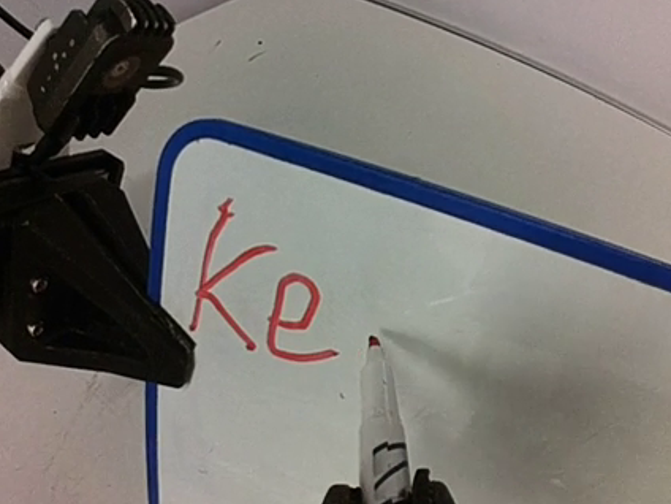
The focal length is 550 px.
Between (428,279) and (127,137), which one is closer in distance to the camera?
(428,279)

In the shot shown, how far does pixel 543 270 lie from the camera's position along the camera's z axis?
5.02 inches

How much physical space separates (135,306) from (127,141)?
1.155ft

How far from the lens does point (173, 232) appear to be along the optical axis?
17.3cm

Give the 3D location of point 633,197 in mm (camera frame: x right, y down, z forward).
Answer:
(251, -45, 411)

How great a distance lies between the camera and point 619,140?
1.510 ft

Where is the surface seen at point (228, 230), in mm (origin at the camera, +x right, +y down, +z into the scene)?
(-32, -6, 164)

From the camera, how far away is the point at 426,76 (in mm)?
533

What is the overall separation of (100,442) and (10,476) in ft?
0.221

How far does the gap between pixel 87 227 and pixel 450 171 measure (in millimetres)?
313

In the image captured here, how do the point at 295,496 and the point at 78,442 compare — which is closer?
the point at 295,496

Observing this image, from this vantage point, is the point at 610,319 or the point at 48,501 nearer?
the point at 610,319

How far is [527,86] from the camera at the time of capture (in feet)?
1.704

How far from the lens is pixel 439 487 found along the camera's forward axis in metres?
0.088

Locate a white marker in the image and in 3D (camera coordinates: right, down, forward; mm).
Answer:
(390, 441), at (11, 38, 106)

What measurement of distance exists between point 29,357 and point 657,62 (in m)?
0.579

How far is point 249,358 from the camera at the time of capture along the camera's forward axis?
174mm

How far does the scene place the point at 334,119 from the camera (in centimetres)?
48.8
